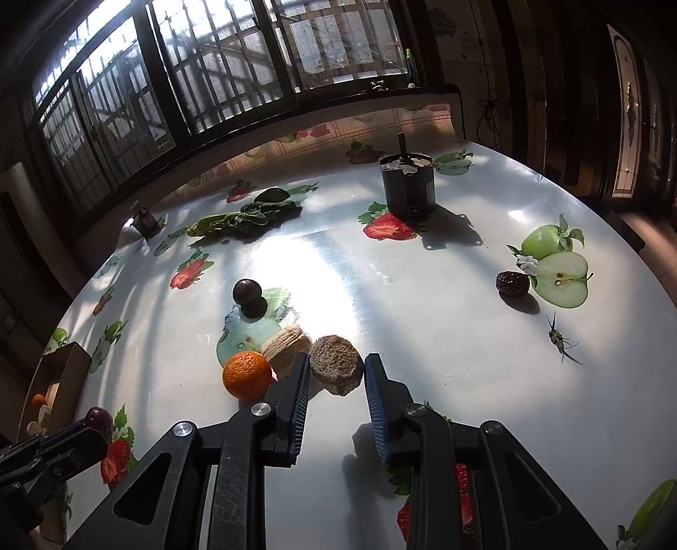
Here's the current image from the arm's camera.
the depth at pixel column 313, row 316? Give it in cm. Tell me briefly. Approximately 19.8 cm.
Is pixel column 476, row 201 more distant from the camera than 14 cm? Return a boolean. True
how far away is pixel column 242, row 363 from the camera in this shot
Give it in cm. Tell me briefly. Its depth is about 15.0 cm.
